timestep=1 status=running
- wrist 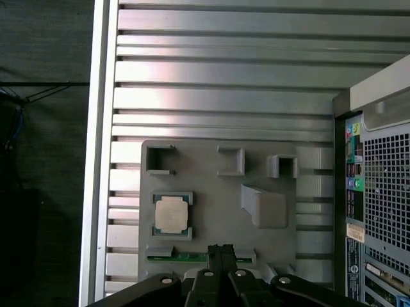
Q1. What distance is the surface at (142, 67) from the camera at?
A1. 37.3 centimeters.

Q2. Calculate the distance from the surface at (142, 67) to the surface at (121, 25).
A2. 7.4 centimeters.

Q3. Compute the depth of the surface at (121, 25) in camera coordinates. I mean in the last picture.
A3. 37.8 centimeters.

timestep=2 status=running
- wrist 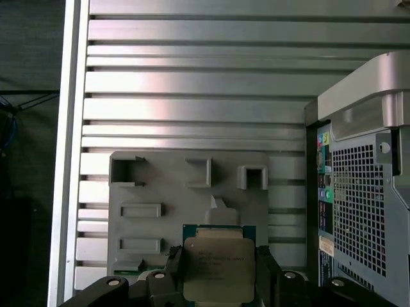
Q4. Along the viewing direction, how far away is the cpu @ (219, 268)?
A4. 15.0 centimeters.

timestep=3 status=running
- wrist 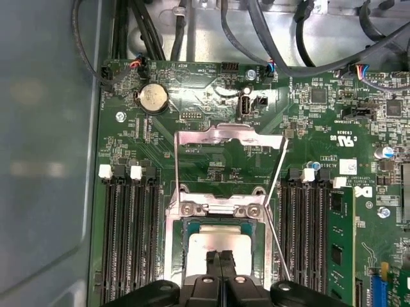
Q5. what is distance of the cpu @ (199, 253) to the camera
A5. 16.7 centimeters.

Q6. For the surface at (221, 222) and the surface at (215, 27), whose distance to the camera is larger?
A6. The surface at (215, 27).

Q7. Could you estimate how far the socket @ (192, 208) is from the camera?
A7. 17.6 centimeters.

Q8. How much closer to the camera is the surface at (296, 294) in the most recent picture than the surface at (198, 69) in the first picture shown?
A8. 27.6 centimeters.

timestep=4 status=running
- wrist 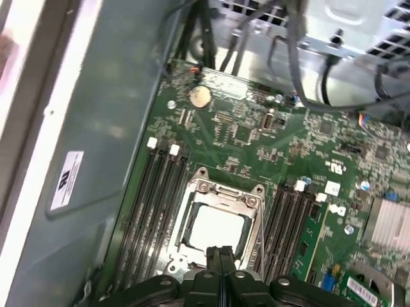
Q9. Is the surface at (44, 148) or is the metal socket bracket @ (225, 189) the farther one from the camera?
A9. The metal socket bracket @ (225, 189).

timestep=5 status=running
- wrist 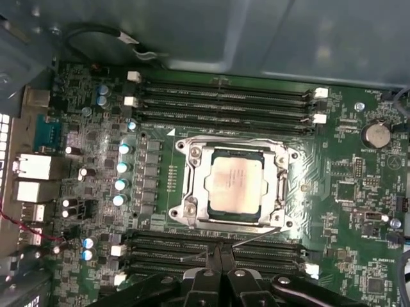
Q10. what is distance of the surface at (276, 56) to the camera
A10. 17.8 centimeters.

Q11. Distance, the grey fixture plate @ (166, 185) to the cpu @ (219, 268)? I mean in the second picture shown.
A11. 21.0 centimeters.

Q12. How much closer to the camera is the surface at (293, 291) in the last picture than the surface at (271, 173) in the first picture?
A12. 23.4 centimeters.

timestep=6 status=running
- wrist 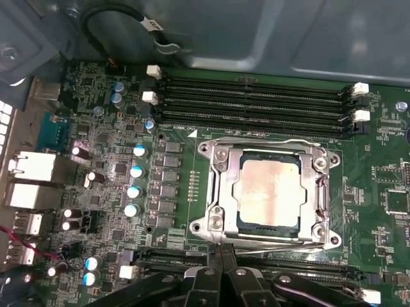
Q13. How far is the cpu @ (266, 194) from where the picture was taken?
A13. 17.0 centimeters.

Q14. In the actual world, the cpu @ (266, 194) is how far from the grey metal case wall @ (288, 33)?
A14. 10.2 centimeters.

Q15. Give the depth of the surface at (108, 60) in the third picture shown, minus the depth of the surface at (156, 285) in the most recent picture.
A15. 9.1 centimeters.

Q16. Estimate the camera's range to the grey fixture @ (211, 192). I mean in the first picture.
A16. 35.5 centimeters.

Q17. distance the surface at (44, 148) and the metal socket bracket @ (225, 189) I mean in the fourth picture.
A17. 16.6 centimeters.

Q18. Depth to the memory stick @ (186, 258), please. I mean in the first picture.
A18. 33.2 centimeters.

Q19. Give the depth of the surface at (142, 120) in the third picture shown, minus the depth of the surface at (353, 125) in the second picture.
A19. -7.4 centimeters.

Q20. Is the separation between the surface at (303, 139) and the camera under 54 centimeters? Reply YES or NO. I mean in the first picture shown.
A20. YES.

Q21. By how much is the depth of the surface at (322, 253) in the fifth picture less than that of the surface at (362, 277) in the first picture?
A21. 12.6 centimeters.

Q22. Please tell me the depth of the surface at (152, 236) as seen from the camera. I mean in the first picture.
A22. 34.0 centimeters.

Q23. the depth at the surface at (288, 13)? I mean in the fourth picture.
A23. 17.2 centimeters.

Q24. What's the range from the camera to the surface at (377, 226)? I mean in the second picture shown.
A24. 21.6 centimeters.

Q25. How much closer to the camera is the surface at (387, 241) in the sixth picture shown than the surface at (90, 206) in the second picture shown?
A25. 18.7 centimeters.

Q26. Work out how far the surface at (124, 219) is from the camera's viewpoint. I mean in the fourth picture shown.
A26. 23.7 centimeters.

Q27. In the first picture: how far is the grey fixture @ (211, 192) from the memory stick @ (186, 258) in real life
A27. 9.2 centimeters.

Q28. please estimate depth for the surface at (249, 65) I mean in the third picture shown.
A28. 19.1 centimeters.

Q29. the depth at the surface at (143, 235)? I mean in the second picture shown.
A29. 34.4 centimeters.

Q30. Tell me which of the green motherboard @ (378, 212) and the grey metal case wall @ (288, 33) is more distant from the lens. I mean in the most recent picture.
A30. The green motherboard.

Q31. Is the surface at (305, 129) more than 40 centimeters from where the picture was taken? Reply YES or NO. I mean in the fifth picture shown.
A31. NO.

